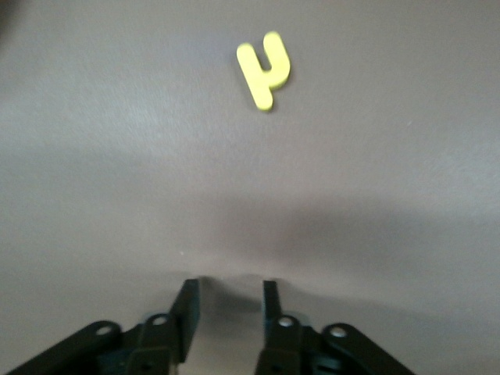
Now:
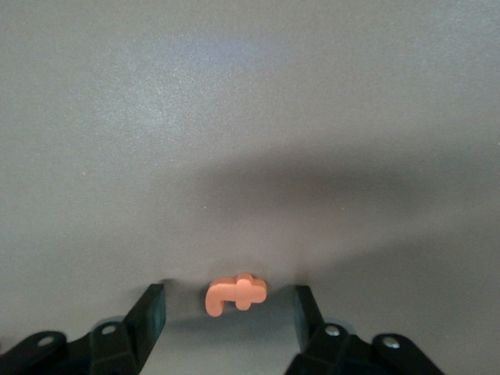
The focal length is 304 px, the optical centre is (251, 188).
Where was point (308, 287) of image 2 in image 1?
on the gripper
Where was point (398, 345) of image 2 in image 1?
on the gripper
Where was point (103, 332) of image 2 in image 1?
on the gripper
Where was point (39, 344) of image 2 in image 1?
on the gripper
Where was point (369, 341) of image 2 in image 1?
on the gripper
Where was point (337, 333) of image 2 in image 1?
on the gripper
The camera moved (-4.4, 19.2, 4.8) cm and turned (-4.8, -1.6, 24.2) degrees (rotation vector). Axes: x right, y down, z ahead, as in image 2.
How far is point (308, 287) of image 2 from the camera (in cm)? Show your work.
In image 1: it moves with the camera, so can't triangulate
Estimated depth ≈ 14.8 cm
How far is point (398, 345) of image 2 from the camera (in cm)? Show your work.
In image 1: it moves with the camera, so can't triangulate
Estimated depth ≈ 10.0 cm
